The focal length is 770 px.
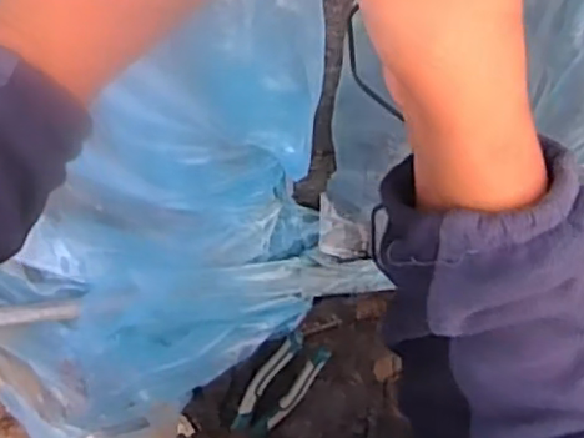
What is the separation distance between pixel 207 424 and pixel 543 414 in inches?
23.47

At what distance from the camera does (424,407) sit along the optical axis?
400mm

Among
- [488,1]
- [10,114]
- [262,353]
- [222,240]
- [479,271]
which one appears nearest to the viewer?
[488,1]

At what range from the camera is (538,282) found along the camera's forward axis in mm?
310

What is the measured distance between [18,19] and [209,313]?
0.466 metres

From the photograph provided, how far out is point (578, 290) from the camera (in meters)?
0.329

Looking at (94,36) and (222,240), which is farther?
(222,240)

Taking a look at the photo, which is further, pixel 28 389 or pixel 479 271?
pixel 28 389

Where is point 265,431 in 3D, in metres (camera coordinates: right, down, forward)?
(-0.031, 0.242, 0.865)

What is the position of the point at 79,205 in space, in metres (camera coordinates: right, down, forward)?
(-0.238, -0.015, 0.849)

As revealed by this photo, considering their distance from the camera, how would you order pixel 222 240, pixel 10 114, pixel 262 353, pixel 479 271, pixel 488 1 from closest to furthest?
pixel 488 1 < pixel 479 271 < pixel 10 114 < pixel 222 240 < pixel 262 353

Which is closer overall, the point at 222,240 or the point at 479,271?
the point at 479,271

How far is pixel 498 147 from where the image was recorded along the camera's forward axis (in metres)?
0.297

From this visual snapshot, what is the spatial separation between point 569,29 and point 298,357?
0.457 meters

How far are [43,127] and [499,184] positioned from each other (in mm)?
208

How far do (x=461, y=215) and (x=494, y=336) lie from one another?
0.065 m

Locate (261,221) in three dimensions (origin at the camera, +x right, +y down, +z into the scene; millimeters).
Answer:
(-31, 3, 774)

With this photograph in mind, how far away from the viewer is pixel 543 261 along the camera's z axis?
1.007 feet

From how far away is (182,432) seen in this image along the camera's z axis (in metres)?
0.900

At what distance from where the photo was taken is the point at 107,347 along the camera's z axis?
2.563 ft

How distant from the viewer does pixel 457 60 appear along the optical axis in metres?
0.282

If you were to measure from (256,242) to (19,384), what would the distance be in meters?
0.310

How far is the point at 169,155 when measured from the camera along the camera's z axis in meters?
0.706
